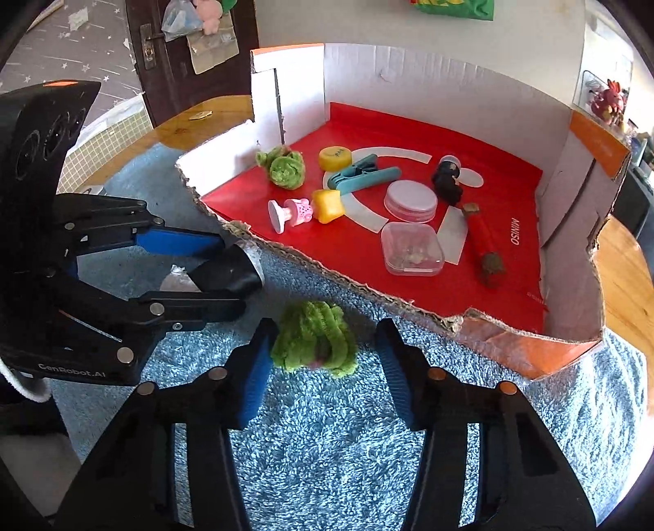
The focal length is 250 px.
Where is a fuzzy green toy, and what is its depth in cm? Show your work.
Location: (314, 338)
Opposite edges: (279, 333), (355, 342)
Apparent size = √((355 − 279)² + (342 − 333)²) = 77 px
True size ≈ 3.3 cm
Depth = focal length × true size ÷ apparent size = 250 × 3.3 ÷ 77 = 10.7 cm
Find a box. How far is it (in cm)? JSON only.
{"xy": [382, 81], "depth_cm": 21.4}
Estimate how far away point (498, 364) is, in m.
0.102
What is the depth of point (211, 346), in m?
0.121
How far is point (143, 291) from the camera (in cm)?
14.3
